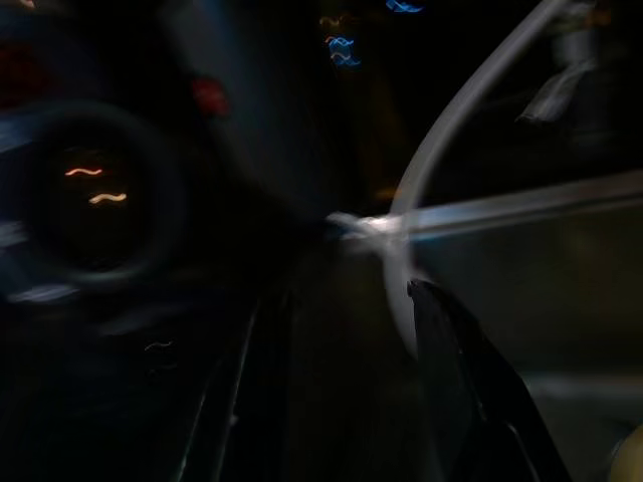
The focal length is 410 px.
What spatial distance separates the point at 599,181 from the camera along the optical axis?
1.074 ft

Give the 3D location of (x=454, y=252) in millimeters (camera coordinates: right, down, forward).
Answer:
(122, 19, 371)

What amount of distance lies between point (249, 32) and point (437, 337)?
0.363 metres

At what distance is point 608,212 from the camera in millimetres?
326

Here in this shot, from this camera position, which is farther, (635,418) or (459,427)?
(635,418)

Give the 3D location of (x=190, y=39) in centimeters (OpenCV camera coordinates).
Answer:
(-12.1, -17.8, 37.6)

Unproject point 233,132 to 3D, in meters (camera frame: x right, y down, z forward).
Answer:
(-0.084, -0.096, 0.391)

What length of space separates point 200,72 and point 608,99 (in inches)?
13.98

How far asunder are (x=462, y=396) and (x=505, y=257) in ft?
1.045

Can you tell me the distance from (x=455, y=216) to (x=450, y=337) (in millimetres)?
303

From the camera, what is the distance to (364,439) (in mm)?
389

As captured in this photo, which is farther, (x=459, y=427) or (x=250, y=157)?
(x=250, y=157)

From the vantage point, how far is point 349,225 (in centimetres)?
41.0

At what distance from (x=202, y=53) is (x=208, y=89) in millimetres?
32

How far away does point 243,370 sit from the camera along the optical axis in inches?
2.84

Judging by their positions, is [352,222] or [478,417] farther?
[352,222]

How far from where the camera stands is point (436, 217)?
0.373 m

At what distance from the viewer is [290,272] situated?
0.384m

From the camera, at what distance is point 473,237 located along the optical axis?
1.192 ft

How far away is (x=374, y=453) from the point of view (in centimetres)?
38.2
